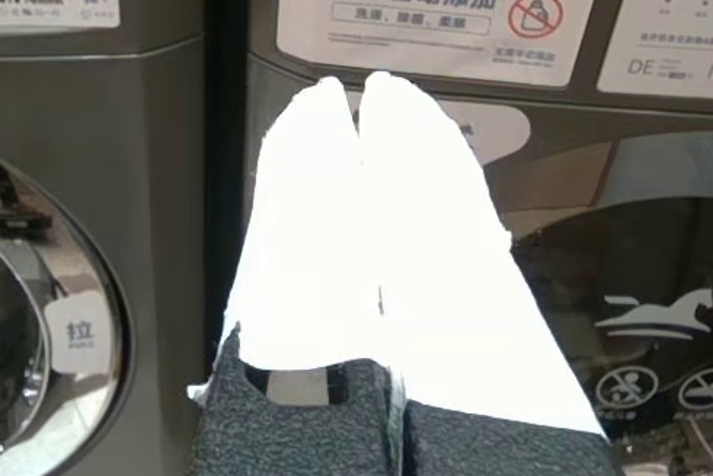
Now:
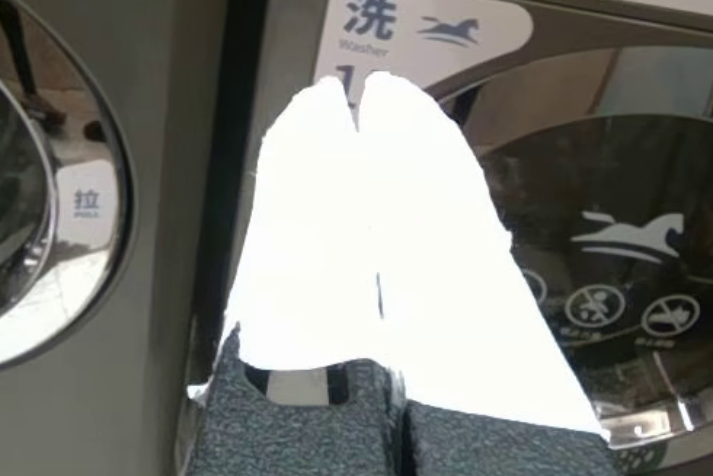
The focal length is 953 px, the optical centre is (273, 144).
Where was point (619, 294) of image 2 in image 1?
[651, 374]
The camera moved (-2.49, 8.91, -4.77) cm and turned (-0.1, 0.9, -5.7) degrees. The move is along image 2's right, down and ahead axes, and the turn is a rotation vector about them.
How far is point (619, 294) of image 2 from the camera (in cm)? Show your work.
Match in image 1: (651, 374)
Lens distortion: small
With the camera's turn undone = (651, 374) rotated by (0.1, -0.9, 5.7) degrees = (609, 406)
Shift in y = 406 − 294 = 112 px
Pixels from centre = 406 − 144 = 262 px
Depth = (focal length × move down − pixels from centre × move ahead) / shift = (953 × 8.91 − 262 × (-4.77)) / 112 = (8491.23 − (-1249.74)) / 112 = 9740.97 / 112 = 87.0 cm
